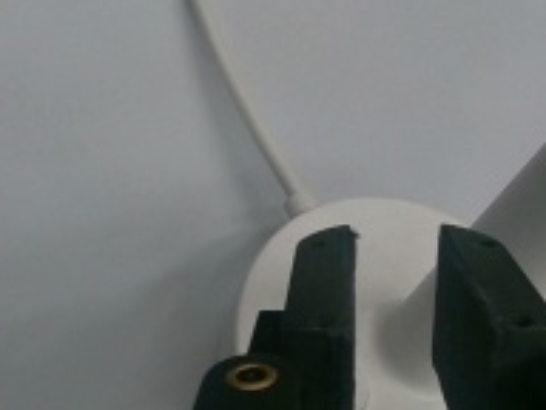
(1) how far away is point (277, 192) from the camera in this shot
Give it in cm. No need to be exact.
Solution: 22 cm
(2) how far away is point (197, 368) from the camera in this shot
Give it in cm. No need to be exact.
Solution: 18 cm
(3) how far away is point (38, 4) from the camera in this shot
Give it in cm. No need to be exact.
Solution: 25 cm
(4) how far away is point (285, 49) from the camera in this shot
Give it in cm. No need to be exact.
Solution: 27 cm
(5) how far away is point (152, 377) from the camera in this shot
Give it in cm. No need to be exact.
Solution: 18 cm
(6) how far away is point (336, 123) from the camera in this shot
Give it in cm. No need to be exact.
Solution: 25 cm
